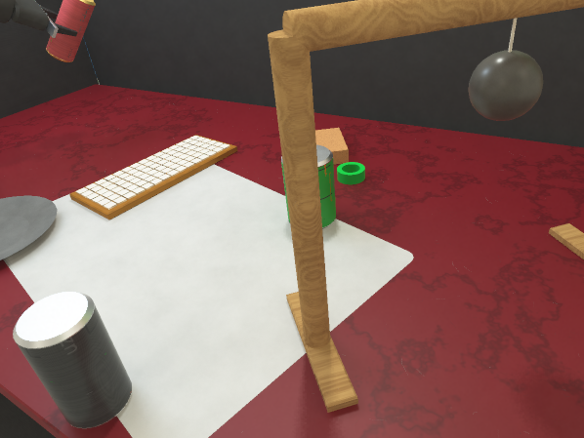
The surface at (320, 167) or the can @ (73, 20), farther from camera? the can @ (73, 20)
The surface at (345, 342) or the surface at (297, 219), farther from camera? the surface at (345, 342)
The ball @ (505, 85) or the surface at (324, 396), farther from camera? the surface at (324, 396)
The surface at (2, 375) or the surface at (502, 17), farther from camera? the surface at (2, 375)
